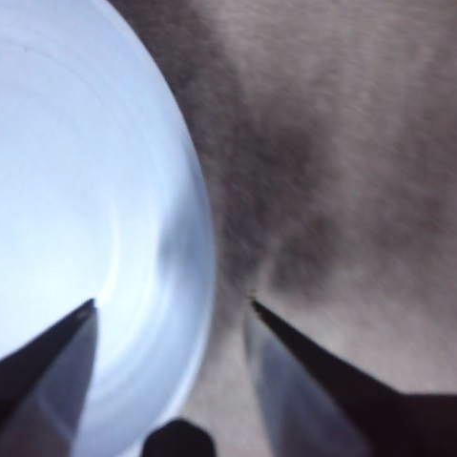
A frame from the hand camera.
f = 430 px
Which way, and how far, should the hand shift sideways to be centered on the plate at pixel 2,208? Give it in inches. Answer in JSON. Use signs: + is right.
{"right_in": -2.8}
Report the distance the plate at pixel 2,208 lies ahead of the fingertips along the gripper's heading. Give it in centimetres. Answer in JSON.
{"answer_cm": 6.3}
